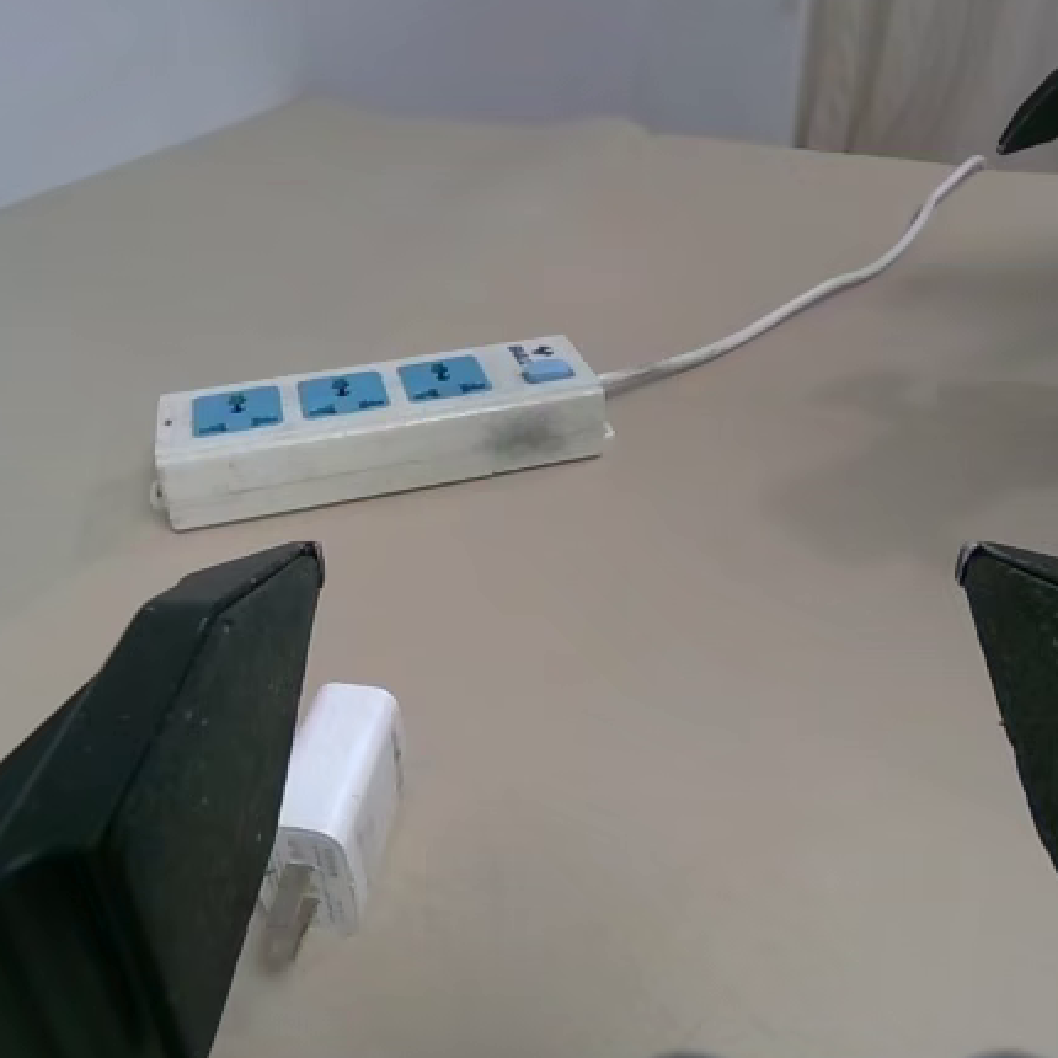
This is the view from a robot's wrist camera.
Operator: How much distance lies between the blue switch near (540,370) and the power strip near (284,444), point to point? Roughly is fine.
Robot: roughly 11 cm
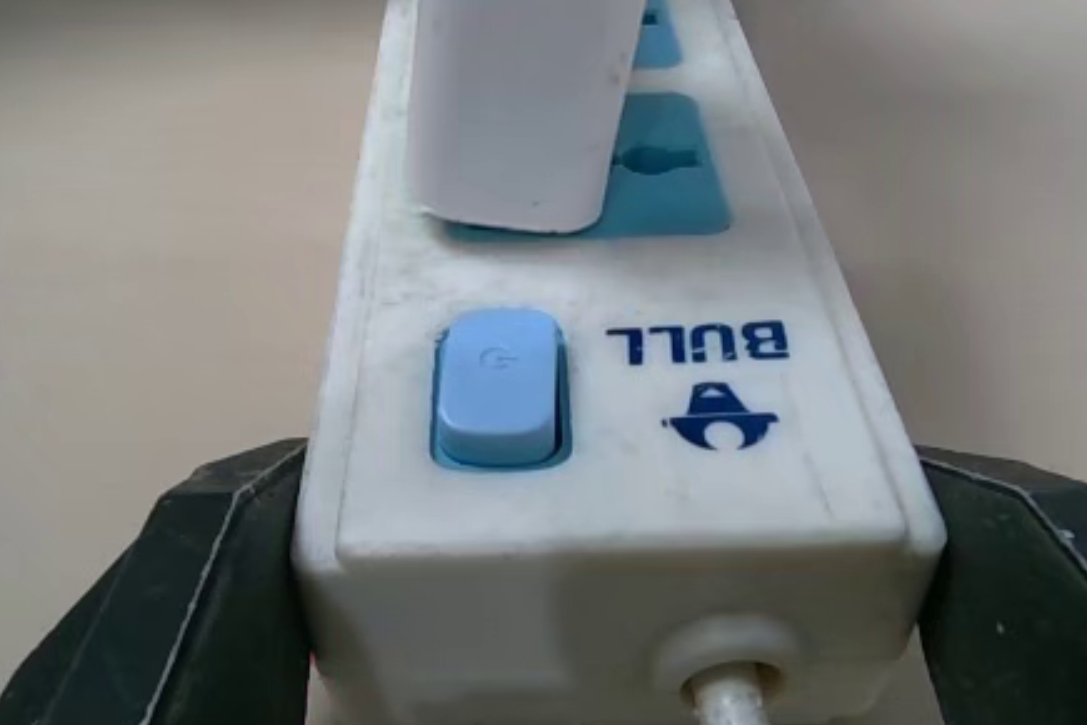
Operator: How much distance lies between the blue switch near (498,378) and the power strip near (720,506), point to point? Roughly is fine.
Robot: roughly 2 cm
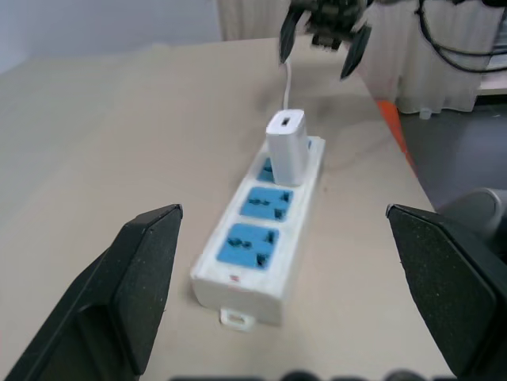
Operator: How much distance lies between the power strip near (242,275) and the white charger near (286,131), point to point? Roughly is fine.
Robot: roughly 10 cm
